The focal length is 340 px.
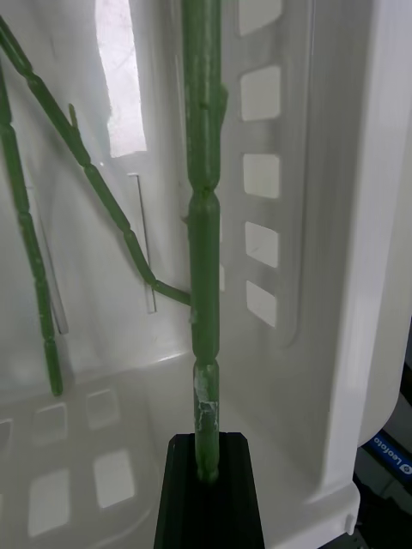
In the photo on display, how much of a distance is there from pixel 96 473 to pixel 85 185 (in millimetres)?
126

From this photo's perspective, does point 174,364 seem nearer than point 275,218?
No

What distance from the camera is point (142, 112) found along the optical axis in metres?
0.149

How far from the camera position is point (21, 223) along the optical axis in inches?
5.78

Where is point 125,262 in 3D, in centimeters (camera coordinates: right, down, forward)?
(-3.8, -0.7, 17.1)

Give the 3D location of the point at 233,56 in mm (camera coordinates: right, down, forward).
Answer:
(11, -74, 113)

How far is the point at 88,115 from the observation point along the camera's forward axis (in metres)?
0.142

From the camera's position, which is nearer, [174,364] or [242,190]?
[242,190]

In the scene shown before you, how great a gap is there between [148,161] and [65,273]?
6.6 cm

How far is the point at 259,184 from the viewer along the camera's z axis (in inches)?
4.59

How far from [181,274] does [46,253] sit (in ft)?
0.224

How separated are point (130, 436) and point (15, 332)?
7.5cm

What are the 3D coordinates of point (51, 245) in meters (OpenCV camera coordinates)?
(-0.069, -0.014, 0.155)

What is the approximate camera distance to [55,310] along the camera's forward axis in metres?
0.165

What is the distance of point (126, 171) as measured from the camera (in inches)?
6.14

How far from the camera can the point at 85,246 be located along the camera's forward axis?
0.161 metres

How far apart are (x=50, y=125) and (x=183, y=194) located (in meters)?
0.065

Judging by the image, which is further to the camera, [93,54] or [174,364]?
[174,364]

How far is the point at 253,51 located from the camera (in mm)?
103

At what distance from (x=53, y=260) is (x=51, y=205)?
0.026m

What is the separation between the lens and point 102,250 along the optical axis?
165mm
